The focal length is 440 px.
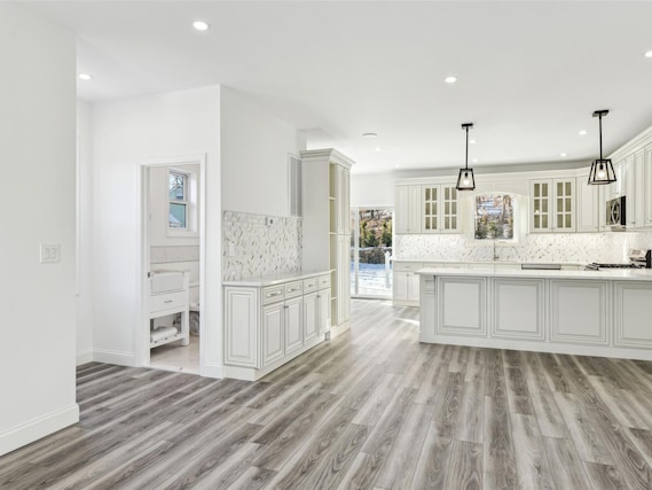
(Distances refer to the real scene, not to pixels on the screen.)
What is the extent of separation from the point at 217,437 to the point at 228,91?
10.3 ft

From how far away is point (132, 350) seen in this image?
14.9 ft

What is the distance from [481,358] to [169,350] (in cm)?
368

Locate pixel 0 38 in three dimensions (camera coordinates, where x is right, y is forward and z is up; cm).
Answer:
(-202, 273, 128)

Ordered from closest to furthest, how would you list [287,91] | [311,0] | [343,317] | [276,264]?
[311,0] → [287,91] → [276,264] → [343,317]

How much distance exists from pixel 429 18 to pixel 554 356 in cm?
394

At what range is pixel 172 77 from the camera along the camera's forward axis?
13.1 ft

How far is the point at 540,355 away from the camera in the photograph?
16.4 feet

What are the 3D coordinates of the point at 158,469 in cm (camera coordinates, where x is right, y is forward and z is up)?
(-96, 252, -129)

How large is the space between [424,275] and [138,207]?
348 centimetres

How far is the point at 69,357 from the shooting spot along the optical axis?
3162 mm

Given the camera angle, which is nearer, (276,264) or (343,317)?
(276,264)

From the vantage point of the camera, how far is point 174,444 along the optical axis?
111 inches

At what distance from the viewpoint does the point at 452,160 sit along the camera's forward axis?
812 centimetres

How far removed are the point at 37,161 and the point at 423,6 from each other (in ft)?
9.02

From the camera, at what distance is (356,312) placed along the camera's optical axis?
7.93 meters

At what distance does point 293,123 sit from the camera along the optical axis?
18.3 feet

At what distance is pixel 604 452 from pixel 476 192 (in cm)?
636

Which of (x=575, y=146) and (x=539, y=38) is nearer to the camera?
(x=539, y=38)

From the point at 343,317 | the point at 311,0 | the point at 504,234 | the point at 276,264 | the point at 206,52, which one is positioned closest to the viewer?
the point at 311,0

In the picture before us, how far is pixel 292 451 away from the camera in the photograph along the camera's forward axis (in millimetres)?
2727

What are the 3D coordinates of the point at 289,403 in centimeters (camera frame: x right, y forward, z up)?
(-30, 354, -129)

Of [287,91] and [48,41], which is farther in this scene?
[287,91]
